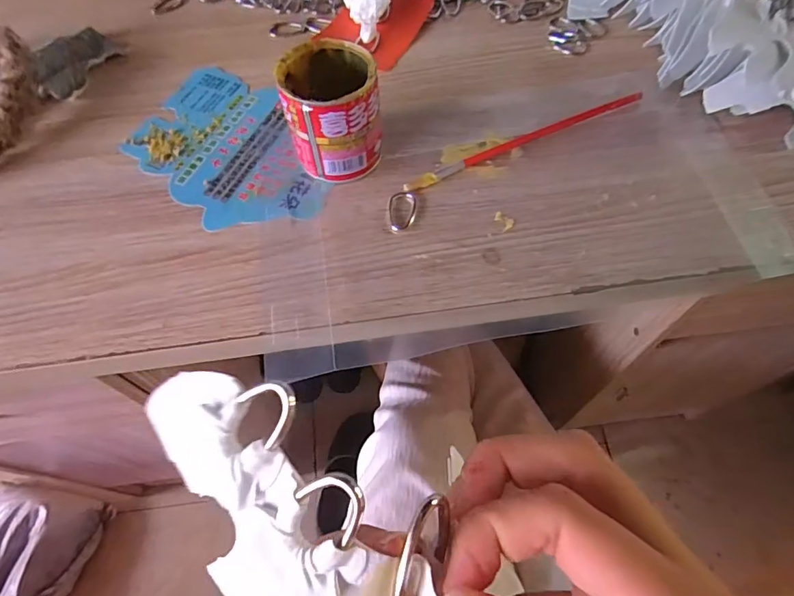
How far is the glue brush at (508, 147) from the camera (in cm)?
35.1
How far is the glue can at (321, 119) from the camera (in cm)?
32.8
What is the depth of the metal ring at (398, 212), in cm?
33.0
